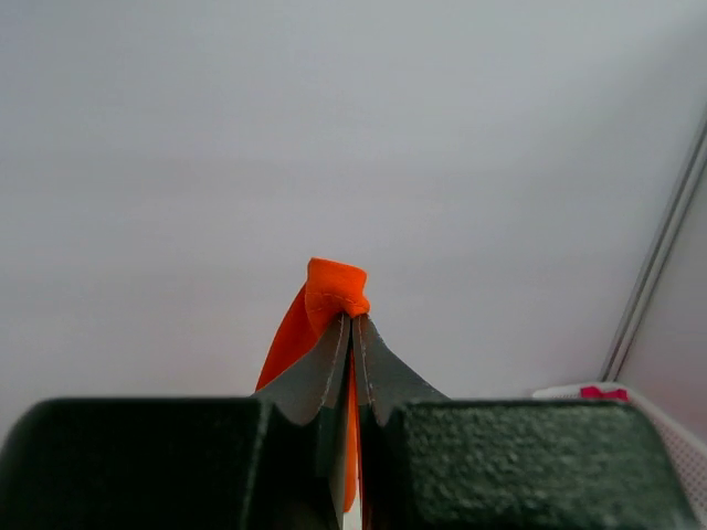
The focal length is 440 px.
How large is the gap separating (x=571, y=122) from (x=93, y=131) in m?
0.695

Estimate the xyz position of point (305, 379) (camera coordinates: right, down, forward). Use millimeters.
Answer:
(-10, 22, 88)

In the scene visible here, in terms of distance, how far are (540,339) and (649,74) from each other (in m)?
0.509

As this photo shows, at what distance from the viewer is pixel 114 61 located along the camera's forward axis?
0.489m

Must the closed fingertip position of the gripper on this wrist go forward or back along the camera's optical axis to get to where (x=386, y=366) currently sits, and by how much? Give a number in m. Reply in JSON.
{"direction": "back", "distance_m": 0.054}

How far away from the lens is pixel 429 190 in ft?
2.214

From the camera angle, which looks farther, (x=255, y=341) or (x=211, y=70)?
(x=255, y=341)

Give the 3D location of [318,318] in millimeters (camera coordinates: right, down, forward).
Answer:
(-13, 17, 156)

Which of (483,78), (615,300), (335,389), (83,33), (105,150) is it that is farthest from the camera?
(615,300)

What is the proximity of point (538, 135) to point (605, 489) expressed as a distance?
0.755 m

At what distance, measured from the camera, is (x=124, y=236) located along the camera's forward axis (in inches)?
22.41

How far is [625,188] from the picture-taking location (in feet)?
2.603

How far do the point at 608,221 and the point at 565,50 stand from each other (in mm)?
334

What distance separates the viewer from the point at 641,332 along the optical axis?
93.8cm

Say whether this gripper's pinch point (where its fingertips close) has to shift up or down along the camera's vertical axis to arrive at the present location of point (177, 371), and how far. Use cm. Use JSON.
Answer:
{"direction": "down", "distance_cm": 13.8}

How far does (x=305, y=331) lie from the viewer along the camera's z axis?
0.175 meters

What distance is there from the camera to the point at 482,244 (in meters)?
0.747

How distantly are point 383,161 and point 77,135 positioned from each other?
39.1cm

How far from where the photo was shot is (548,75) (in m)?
0.653

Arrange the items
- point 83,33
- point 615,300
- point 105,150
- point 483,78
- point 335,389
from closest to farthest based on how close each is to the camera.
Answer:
point 335,389 < point 83,33 < point 105,150 < point 483,78 < point 615,300

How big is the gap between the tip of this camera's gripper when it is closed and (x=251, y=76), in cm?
48.4

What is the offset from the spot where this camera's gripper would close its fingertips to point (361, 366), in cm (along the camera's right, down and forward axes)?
(0.3, 0.4, -5.2)

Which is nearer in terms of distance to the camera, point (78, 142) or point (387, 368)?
point (387, 368)

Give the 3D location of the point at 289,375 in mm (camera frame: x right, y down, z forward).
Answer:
(-14, 22, 91)

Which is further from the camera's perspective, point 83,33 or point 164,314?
point 164,314

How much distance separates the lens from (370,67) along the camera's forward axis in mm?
573

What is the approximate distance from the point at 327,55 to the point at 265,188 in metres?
0.190
